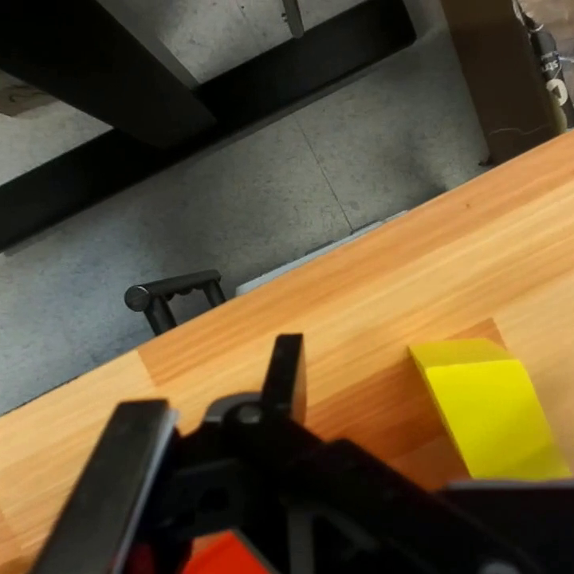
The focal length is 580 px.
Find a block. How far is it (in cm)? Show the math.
Pixel: (498, 418)
Edge pixels: (448, 431), (535, 390)
Apparent size = sqrt((535 - 448)^2 + (431 - 390)^2) = 96 px
Actual size ≈ 2.8 cm
Depth = focal length * actual size / apparent size = 580 * 2.8 / 96 = 16.9 cm
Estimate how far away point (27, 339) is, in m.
0.790
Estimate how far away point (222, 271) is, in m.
0.798
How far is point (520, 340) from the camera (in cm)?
21.1
